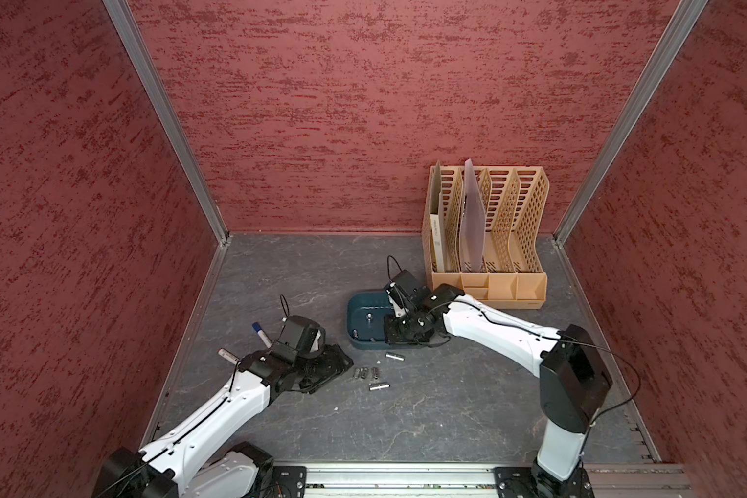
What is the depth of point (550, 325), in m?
1.014
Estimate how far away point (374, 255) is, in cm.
118.0
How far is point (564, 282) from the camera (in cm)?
112.4
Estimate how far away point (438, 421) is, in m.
0.846
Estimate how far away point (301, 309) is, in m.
1.042
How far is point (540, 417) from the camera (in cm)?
84.9
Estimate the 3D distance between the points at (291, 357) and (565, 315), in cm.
81.6
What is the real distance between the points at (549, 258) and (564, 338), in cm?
76.6
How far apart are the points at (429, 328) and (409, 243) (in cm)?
61.0
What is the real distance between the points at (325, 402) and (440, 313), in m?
0.435
